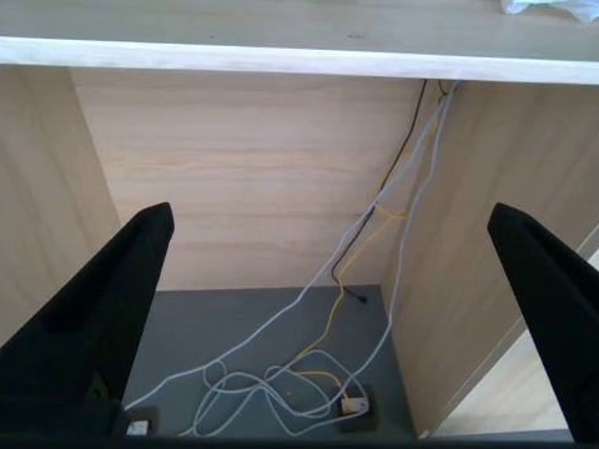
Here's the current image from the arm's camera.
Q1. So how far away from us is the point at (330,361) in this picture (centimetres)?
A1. 116.2

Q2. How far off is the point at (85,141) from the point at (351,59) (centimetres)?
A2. 74.5

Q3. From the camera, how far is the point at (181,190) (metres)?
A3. 1.020

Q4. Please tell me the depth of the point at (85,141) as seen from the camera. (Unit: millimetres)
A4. 869

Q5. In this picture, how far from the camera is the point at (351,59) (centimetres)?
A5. 29.4

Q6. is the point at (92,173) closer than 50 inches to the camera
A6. yep

